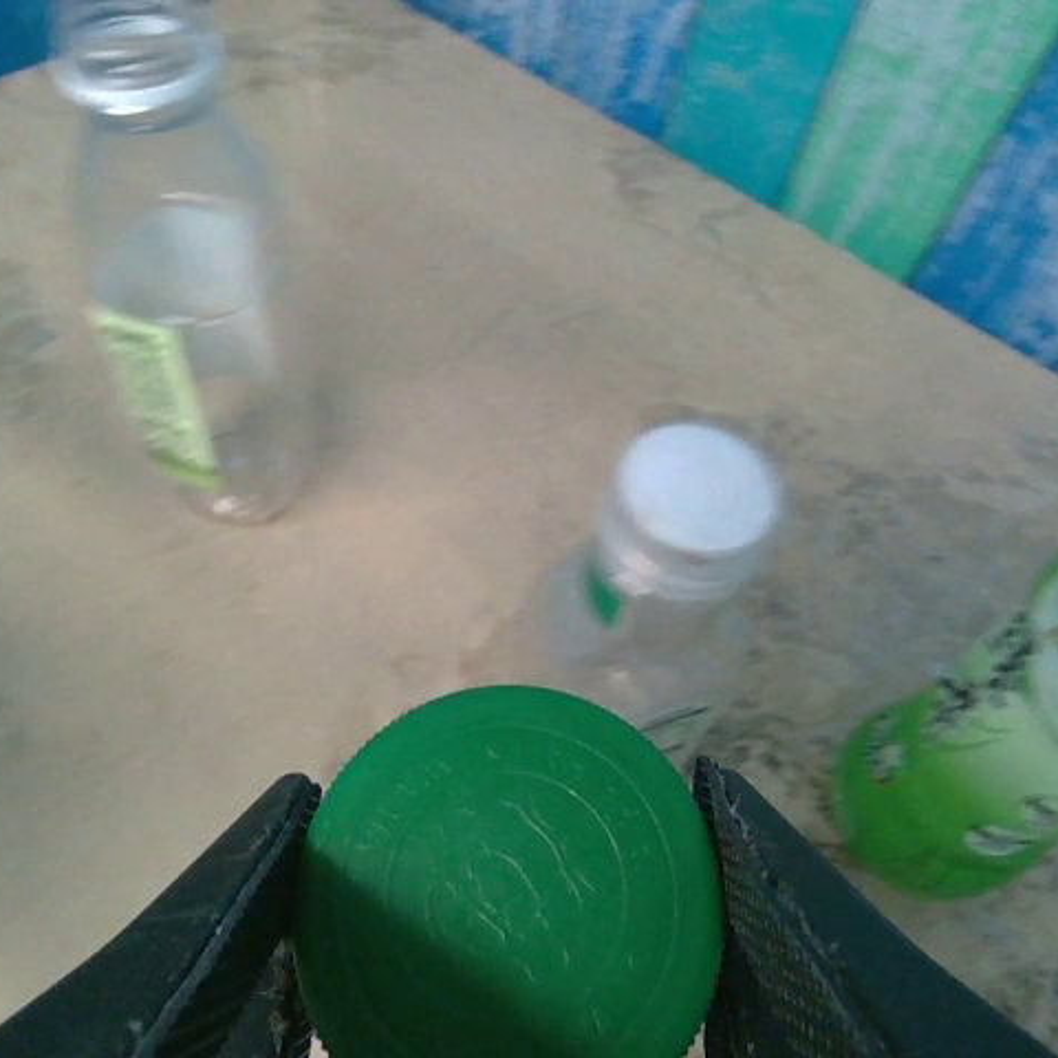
If the green cap at 512,891 and the white cap at 688,516 exchange spots in this image, where does the green cap at 512,891 sit relative to the white cap at 688,516, left or right? right
If the arm swaps the places of the green cap at 512,891 and the white cap at 688,516, which way does the green cap at 512,891 travel in the image, left or right? right
When rendering a z-buffer whose values increase with distance from the camera, which has the larger value, the green cap at 512,891 or the white cap at 688,516? the white cap
In standard image coordinates, where y grows downward, which of the green cap at 512,891 or the white cap at 688,516 has the larger y value? the green cap
